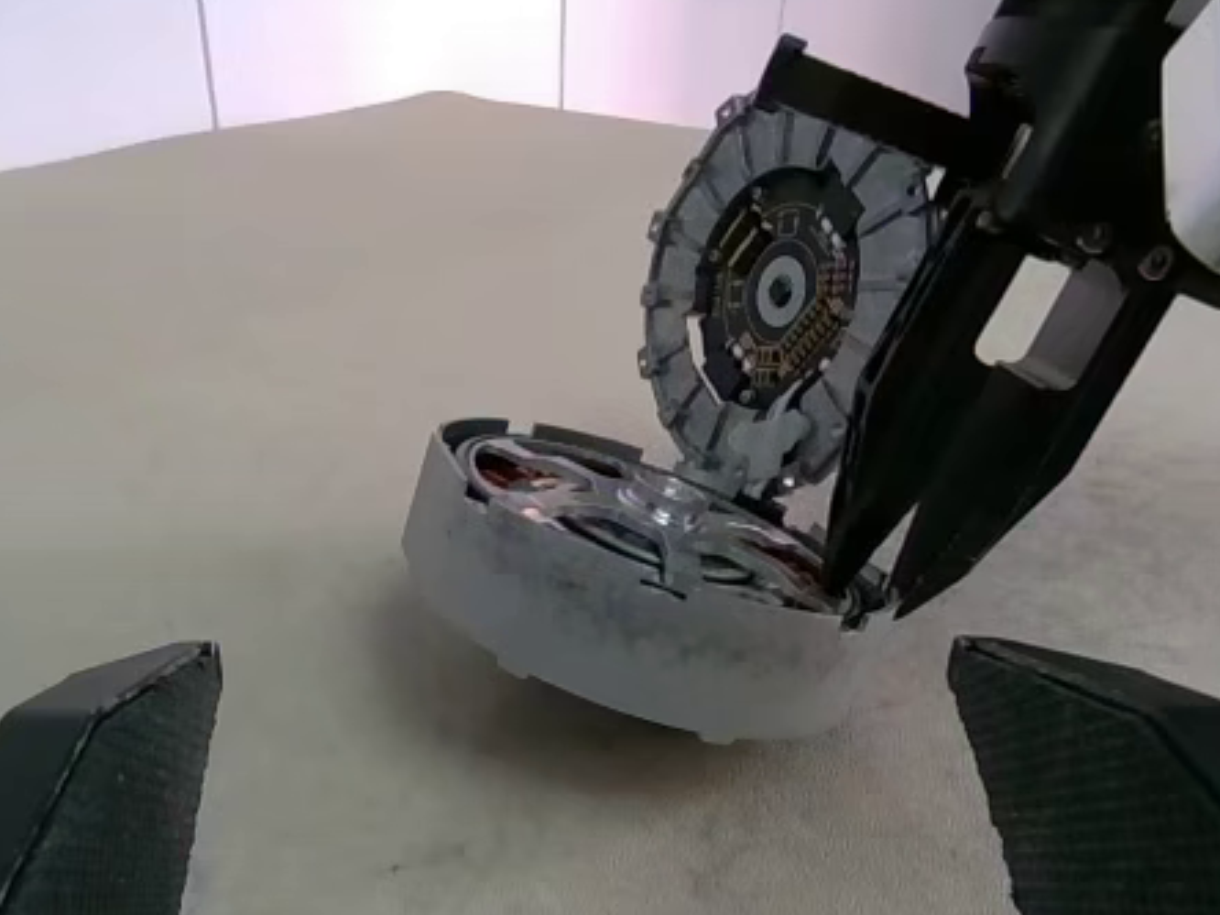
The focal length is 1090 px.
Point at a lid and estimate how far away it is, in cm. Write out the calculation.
Position in the image: (789, 237)
Edges: (688, 472), (835, 128)
Size in pixels = √((835 - 688)² + (472 - 128)²) = 374 px
Real size ≈ 7.6 cm
Depth = focal length × real size / size in pixels = 1090 × 7.6 / 374 = 22.1 cm
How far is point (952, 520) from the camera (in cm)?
19.7
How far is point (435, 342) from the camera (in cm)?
39.4
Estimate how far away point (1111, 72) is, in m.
0.16
